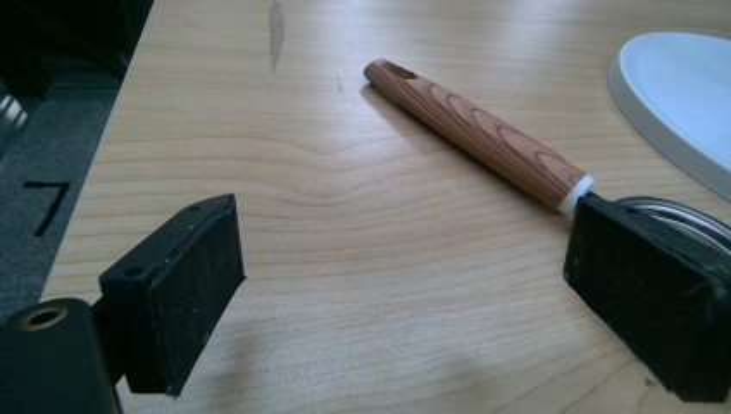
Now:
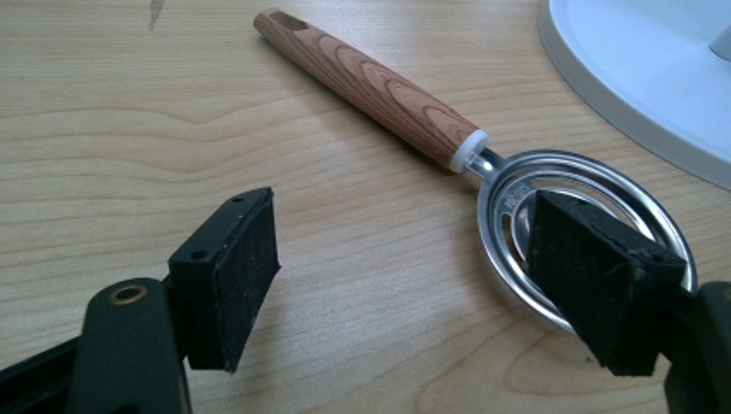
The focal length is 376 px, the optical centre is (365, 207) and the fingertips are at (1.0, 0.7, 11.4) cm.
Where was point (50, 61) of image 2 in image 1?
[194, 94]
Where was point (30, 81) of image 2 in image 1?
[179, 111]
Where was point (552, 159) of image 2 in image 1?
[654, 206]
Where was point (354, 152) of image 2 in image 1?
[465, 189]
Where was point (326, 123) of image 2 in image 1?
[436, 161]
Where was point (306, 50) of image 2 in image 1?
[418, 97]
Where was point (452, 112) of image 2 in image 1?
[560, 158]
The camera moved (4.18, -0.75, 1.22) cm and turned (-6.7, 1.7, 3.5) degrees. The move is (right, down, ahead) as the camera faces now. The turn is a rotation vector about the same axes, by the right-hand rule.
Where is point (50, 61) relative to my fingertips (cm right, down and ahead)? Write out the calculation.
In image 1: (194, 94)
Lens distortion: small
Corrected for the turn = (194, 94) rotated by (6.7, -1.7, -3.5) degrees = (164, 54)
Disparity in x = 164 − 50 = 114 px
Pixels from centre = 164 − 365 = -201 px
Depth = (focal length × move right − pixels from centre × move ahead) / disparity = (376 × 4.18 − (-201) × 1.22) / 114 = (1571.68 − (-245.22)) / 114 = 1816.9 / 114 = 15.9 cm
Right of the camera ≈ -13.5 cm
Down from the camera ≈ -6.3 cm
Offset = (right, down, depth) − fingertips = (-13.5, -6.3, 15.9) − (1.0, 0.7, 11.4) = (-14.5, -7.0, 4.5) cm
Between the fingers? no
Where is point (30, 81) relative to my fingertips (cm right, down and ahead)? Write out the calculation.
In image 1: (179, 111)
Lens distortion: small
Corrected for the turn = (179, 111) rotated by (6.7, -1.7, -3.5) degrees = (151, 73)
Disparity in x = 151 − 30 = 121 px
Pixels from centre = 151 − 365 = -214 px
Depth = (focal length × move right − pixels from centre × move ahead) / disparity = (376 × 4.18 − (-214) × 1.22) / 121 = (1571.68 − (-261.08)) / 121 = 1832.76 / 121 = 15.1 cm
Right of the camera ≈ -13.6 cm
Down from the camera ≈ -5.1 cm
Offset = (right, down, depth) − fingertips = (-13.6, -5.1, 15.1) − (1.0, 0.7, 11.4) = (-14.6, -5.8, 3.7) cm
Between the fingers? no
